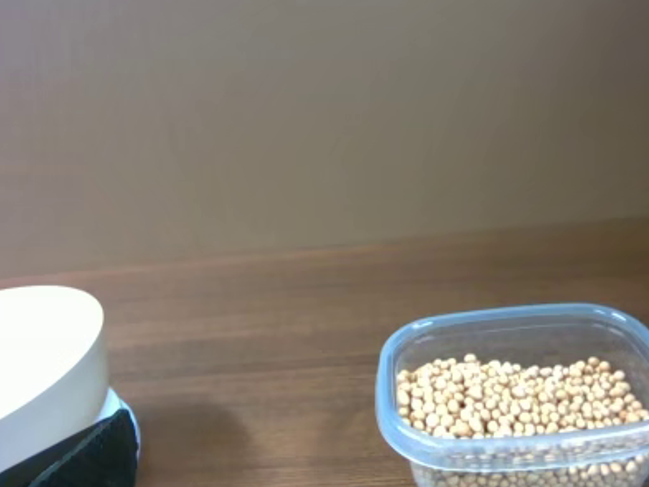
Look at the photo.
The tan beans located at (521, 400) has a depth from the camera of 0.289 meters.
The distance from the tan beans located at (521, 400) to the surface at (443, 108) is 0.359 meters.
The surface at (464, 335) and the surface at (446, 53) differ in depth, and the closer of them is the surface at (464, 335).
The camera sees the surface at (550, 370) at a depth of 0.321 meters.
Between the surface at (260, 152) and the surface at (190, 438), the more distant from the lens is the surface at (260, 152).
